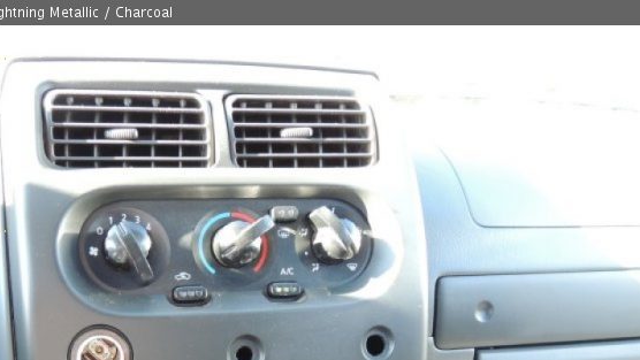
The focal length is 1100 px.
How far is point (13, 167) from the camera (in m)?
0.667
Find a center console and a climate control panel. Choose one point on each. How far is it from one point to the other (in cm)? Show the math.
Center console: pixel (210, 337), depth ≈ 67.7 cm
Climate control panel: pixel (227, 249), depth ≈ 67.7 cm
Offset across the image ≈ 5.6 cm
Depth offset = 67.7 - 67.7 = 0.0 cm
Straight-line distance = √(offset across the image² + depth offset²) = √(5.6² + 0.0²) = 5.6 cm
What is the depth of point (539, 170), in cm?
86.5
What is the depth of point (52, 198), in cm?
65.9
